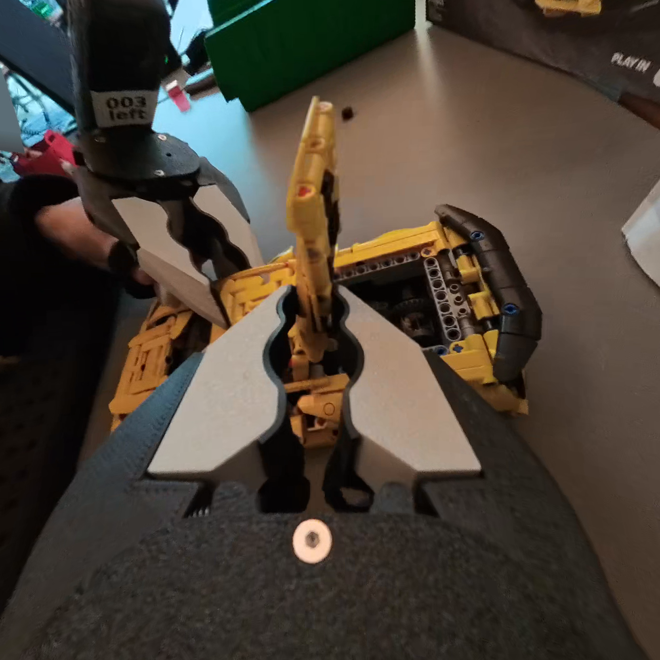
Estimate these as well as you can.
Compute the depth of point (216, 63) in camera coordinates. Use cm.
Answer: 40.8 centimetres
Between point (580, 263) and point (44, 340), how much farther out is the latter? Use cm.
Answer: 10.9 centimetres
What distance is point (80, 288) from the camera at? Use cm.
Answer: 34.2 centimetres
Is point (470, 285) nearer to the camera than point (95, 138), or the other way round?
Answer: Point (470, 285)
